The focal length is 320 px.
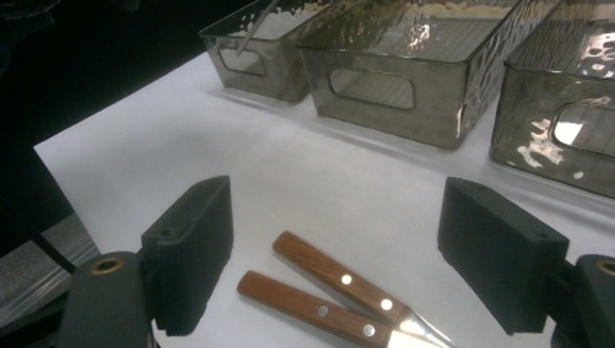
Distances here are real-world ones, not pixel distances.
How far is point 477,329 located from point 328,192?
13.4cm

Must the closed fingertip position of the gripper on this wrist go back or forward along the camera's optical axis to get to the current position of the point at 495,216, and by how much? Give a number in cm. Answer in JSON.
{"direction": "back", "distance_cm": 3.8}

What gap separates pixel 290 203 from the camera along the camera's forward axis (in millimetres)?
255

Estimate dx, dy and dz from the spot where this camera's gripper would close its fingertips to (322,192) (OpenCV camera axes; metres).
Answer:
(0.004, 0.008, 0.143)

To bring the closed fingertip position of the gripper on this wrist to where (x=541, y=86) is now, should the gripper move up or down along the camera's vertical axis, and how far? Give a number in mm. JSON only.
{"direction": "up", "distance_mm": 55}

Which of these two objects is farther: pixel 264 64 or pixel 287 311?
pixel 264 64

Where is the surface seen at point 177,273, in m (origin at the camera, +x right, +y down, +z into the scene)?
(-0.027, 0.020, 0.065)

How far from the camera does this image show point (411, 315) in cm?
16.2

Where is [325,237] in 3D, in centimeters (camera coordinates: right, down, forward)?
(1.3, 4.5, 22.4)

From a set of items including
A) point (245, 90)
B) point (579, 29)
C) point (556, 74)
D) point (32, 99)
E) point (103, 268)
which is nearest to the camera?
point (103, 268)

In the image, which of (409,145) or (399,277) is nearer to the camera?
(399,277)

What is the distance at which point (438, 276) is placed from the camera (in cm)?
18.4

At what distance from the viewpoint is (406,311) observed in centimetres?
16.3

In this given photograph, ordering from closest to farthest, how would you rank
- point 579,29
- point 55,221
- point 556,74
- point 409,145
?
point 556,74 → point 409,145 → point 579,29 → point 55,221

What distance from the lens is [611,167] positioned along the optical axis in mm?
177

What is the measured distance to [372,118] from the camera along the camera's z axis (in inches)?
11.23

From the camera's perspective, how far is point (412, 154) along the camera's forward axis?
26.1cm

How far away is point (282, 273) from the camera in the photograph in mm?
211

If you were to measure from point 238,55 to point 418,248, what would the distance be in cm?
29.6

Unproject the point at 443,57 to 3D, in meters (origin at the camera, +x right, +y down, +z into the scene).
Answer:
(0.155, -0.133, 0.357)

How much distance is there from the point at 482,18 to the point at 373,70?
26.4 cm

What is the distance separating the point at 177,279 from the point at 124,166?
13.72 inches

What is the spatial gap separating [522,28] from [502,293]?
289mm

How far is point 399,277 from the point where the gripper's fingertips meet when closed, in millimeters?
106

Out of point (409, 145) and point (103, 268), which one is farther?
point (409, 145)

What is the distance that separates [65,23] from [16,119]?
0.330 meters

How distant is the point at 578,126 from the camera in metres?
0.176
